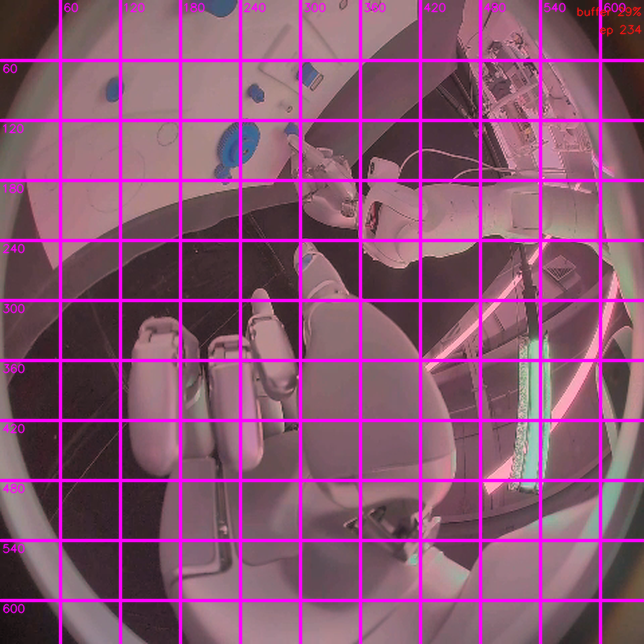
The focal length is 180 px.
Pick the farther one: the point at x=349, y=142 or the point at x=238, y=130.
My answer is the point at x=349, y=142.
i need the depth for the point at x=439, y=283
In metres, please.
Somewhere near 0.965 meters.
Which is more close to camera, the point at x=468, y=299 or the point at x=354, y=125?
The point at x=354, y=125, I think.
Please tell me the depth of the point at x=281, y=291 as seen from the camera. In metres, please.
Estimated at 0.934 meters.
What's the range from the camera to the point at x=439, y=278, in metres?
That's 0.954 meters.
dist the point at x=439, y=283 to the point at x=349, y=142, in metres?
My estimate is 0.894 meters.
